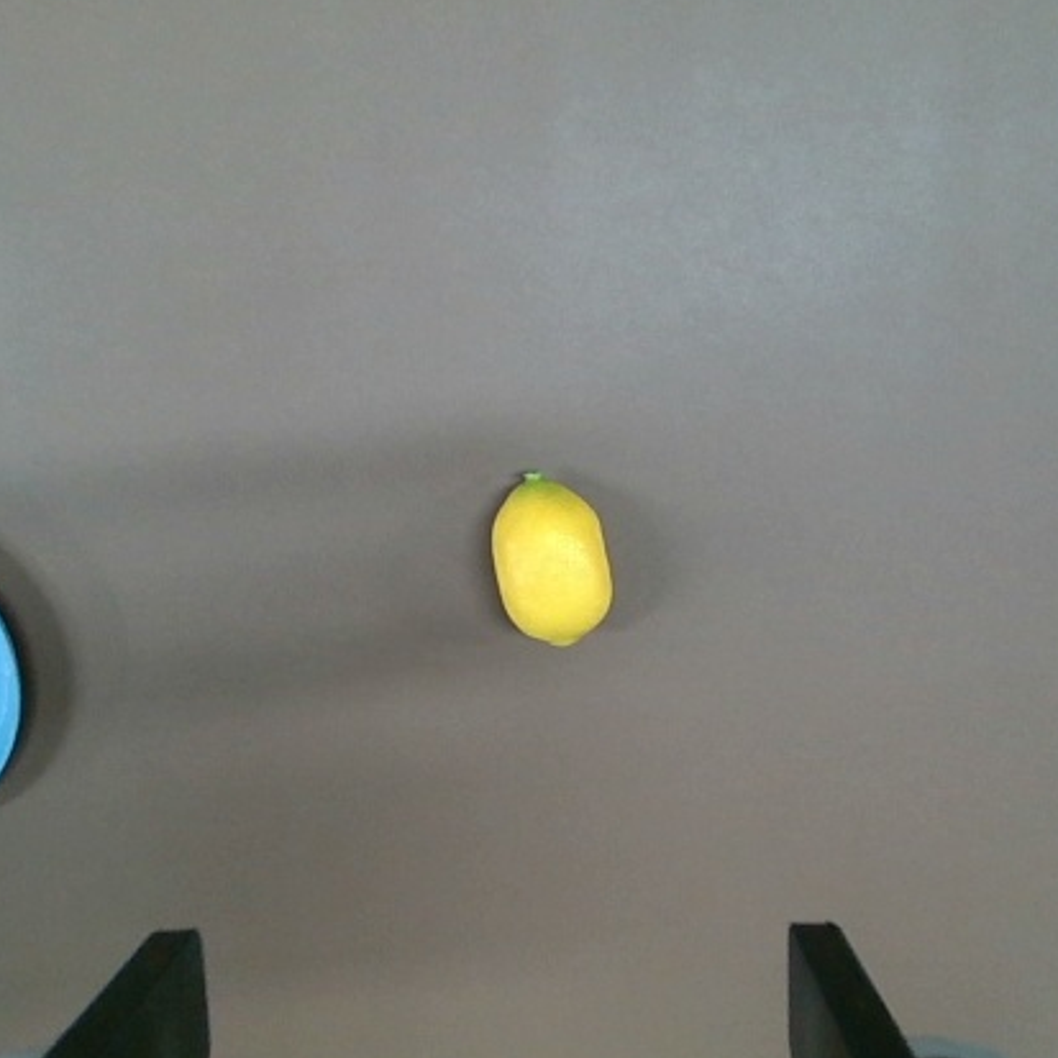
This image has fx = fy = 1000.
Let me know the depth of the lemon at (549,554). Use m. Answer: 0.501 meters
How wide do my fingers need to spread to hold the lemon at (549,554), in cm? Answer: 5.7 centimeters
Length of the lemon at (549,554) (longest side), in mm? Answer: 94 millimeters
